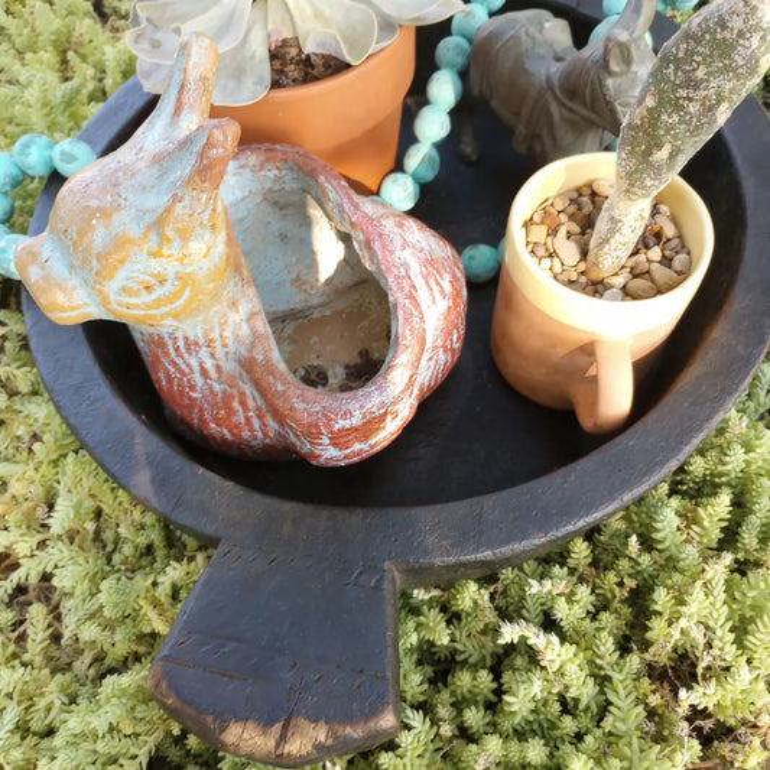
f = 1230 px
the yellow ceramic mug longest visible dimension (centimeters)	10.0
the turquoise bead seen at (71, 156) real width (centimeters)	1.7
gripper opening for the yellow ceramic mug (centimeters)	6.7
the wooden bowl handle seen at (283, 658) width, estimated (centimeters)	8.2
